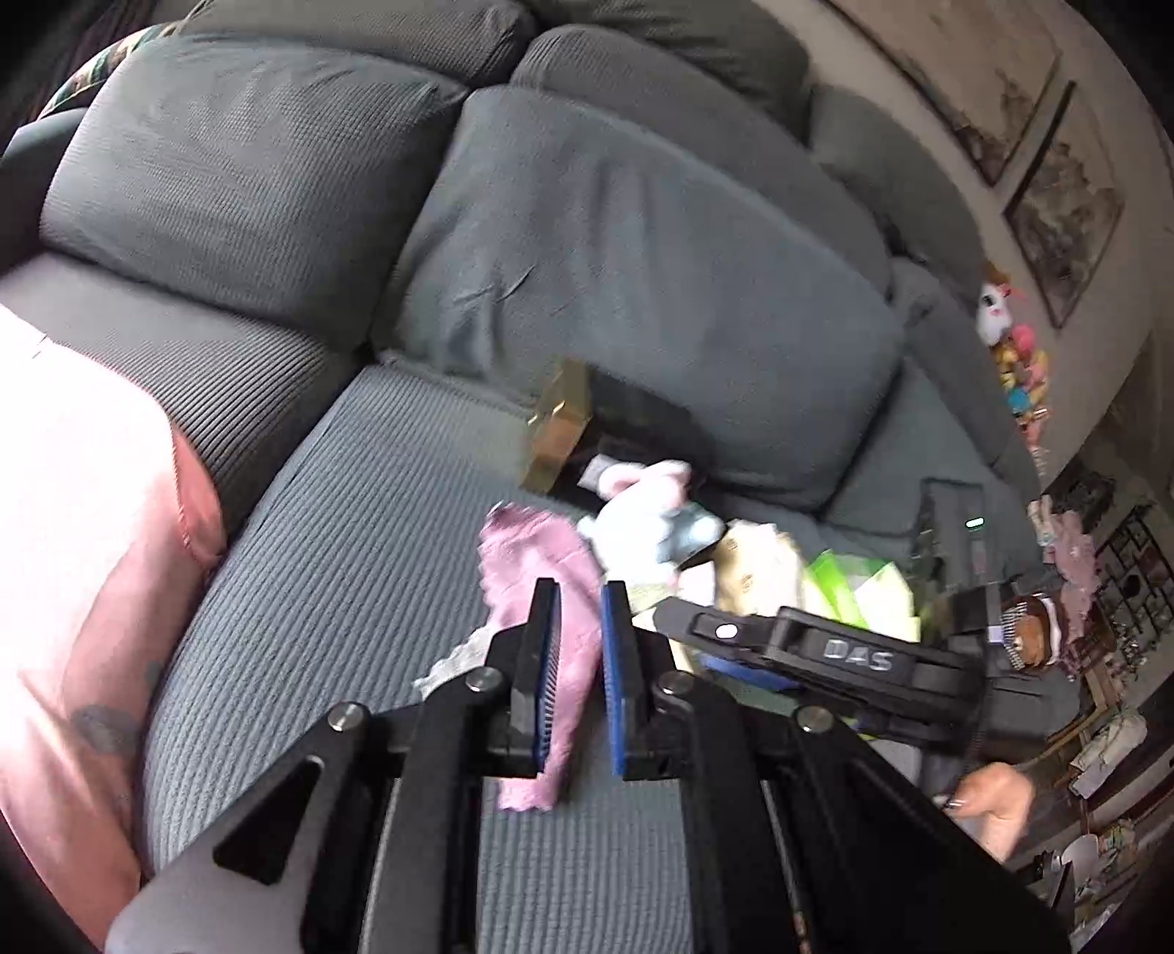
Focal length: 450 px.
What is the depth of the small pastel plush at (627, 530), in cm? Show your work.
Physical span: about 8.6 cm
Opposite edges: (594, 552), (687, 494)
Apparent span = sqrt((687 - 594)^2 + (552 - 494)^2) = 110 px
Depth = focal length * physical span / apparent span = 450 * 8.6 / 110 = 35.2 cm
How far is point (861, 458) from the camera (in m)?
0.674
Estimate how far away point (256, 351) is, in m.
0.338
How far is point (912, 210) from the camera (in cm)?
59.2
